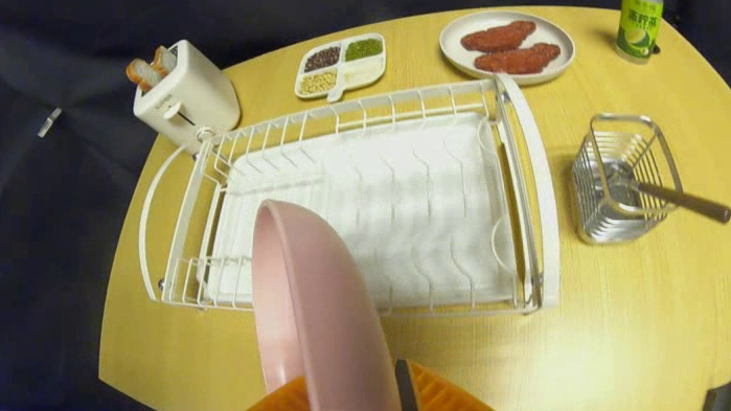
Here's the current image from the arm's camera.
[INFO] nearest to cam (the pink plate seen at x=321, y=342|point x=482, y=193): the pink plate seen at x=321, y=342
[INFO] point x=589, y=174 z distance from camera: 0.264 m
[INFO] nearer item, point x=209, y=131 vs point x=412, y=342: point x=412, y=342
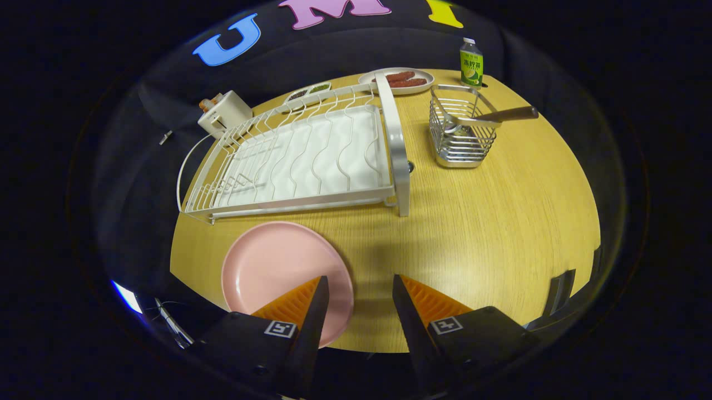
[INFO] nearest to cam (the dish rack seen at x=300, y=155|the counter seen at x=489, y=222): the counter
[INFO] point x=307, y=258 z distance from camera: 0.212 m
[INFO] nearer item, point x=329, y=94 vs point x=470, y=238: point x=470, y=238
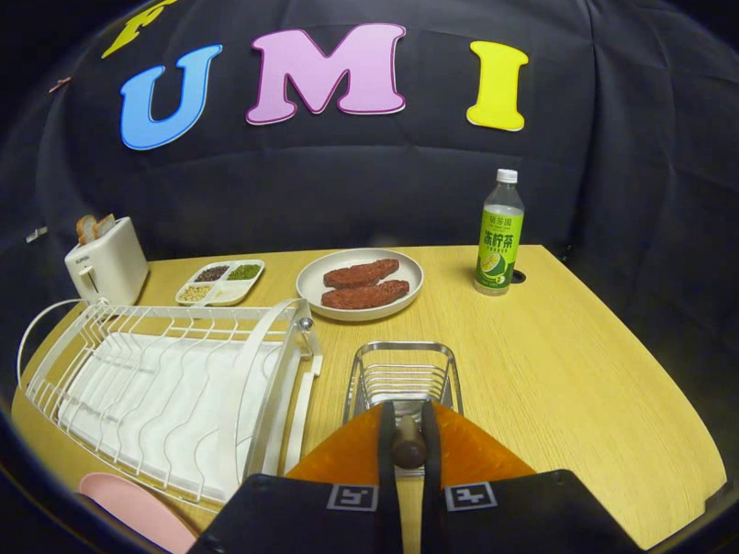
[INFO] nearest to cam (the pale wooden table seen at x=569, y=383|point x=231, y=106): the pale wooden table seen at x=569, y=383
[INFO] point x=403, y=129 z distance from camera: 0.581 m
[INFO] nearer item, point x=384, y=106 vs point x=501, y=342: point x=501, y=342
